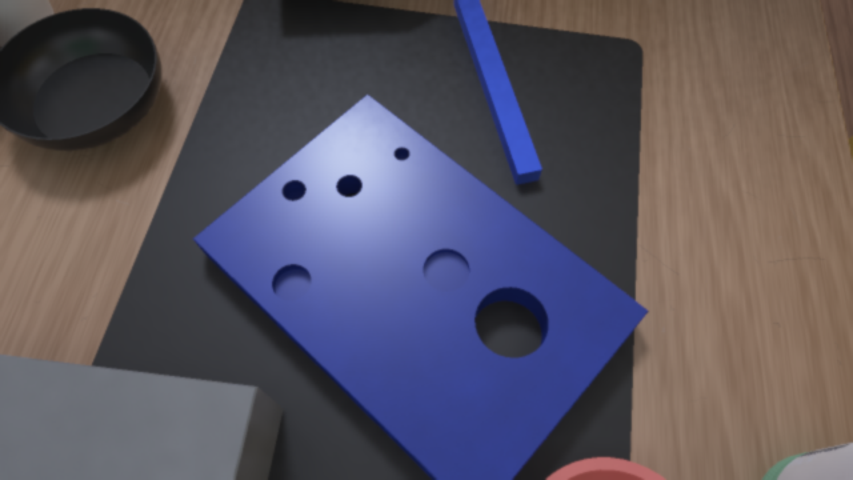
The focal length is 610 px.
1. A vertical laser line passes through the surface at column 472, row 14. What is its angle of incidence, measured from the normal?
0 deg
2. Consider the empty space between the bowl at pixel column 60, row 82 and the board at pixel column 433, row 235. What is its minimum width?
81 millimetres
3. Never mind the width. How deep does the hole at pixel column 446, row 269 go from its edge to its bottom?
4 millimetres
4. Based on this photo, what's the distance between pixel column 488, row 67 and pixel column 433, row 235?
122 millimetres
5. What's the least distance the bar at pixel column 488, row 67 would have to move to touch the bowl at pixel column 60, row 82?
185 millimetres
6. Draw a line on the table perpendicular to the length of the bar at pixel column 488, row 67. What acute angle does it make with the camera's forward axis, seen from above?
77 deg
